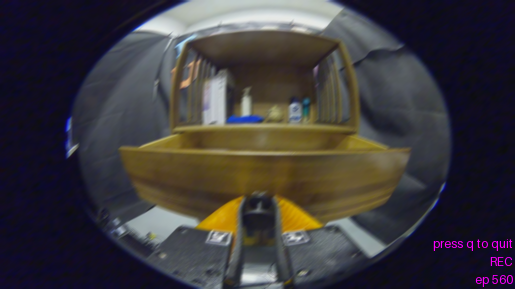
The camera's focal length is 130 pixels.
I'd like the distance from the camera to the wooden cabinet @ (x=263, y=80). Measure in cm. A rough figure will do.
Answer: Around 61 cm
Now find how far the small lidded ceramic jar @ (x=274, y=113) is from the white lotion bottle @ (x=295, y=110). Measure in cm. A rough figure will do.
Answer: Around 11 cm
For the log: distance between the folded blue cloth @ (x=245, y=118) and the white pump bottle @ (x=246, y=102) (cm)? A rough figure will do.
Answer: Around 13 cm
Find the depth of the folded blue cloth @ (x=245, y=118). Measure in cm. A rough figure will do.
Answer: Around 53 cm
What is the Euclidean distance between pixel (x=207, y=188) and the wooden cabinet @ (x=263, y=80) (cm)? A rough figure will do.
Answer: Around 66 cm
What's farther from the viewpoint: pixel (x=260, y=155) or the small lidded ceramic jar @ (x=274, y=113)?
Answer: The small lidded ceramic jar @ (x=274, y=113)
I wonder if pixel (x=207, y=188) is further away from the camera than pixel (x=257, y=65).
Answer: Nope
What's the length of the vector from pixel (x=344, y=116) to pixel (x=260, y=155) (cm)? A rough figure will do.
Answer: Around 104 cm
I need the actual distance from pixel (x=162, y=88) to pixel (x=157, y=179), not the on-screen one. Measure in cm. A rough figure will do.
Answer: Around 125 cm
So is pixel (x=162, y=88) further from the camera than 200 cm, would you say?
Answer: Nope
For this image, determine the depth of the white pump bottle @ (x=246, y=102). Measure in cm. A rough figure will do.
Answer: Around 59 cm
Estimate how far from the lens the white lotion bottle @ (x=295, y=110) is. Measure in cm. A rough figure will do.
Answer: Around 61 cm
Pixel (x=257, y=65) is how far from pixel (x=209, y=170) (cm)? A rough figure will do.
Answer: Around 70 cm
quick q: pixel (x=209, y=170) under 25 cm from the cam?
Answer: Yep
